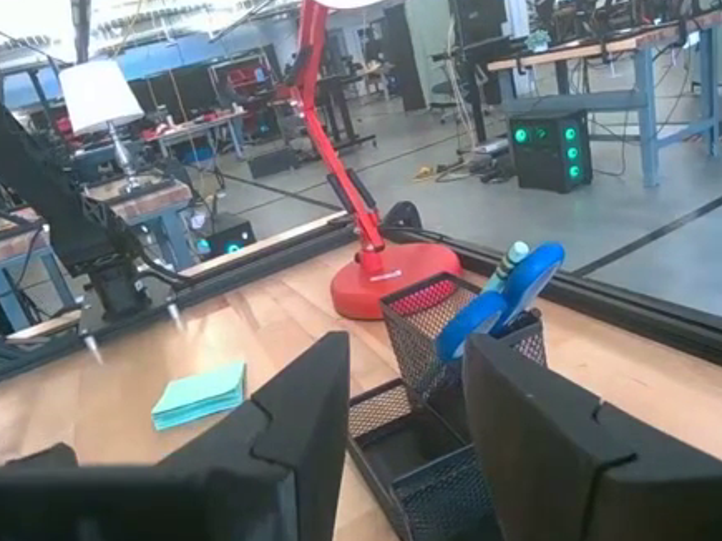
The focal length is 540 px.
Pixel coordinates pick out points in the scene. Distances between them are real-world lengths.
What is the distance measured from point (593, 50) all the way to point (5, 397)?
3.091 meters

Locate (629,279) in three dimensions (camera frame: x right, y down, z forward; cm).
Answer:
(109.0, 3.7, 217.6)

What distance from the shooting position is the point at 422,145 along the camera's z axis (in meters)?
4.739

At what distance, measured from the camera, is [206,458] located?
0.191ft

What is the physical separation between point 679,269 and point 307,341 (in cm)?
208.1

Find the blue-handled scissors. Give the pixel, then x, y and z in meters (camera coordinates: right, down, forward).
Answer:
(512, 294), at (0.067, 0.011, 0.240)

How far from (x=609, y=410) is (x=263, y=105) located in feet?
15.761

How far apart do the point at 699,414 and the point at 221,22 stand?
15.270 ft

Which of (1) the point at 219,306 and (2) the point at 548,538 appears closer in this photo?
(2) the point at 548,538

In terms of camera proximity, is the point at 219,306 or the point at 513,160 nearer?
the point at 219,306

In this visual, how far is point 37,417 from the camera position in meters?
0.546

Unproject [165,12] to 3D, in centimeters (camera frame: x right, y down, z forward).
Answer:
(-150.2, -197.8, 412.5)

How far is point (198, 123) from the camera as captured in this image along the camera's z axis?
14.231 feet

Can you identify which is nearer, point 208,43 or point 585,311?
point 585,311

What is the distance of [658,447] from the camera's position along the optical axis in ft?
0.202

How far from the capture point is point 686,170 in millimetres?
3196

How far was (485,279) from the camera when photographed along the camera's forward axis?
1.903ft

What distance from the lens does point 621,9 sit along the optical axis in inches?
119.12
